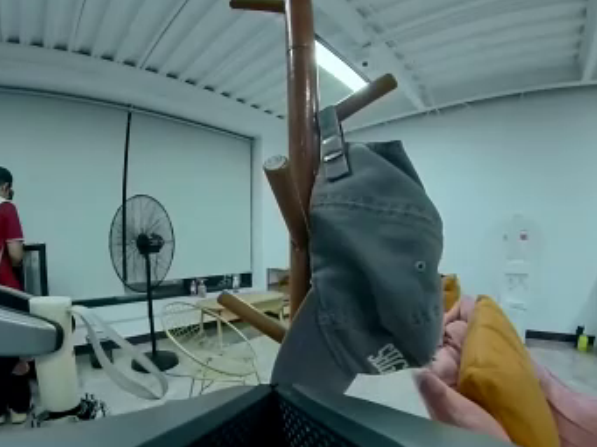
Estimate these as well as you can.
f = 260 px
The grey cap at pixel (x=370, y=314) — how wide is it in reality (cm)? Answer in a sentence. To fit around the grey cap at pixel (x=370, y=314), the fingers should spread 9.5 centimeters.
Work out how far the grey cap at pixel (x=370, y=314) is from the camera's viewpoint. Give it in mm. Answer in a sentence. Seen from the camera, the grey cap at pixel (x=370, y=314) lies at a depth of 186 millimeters.
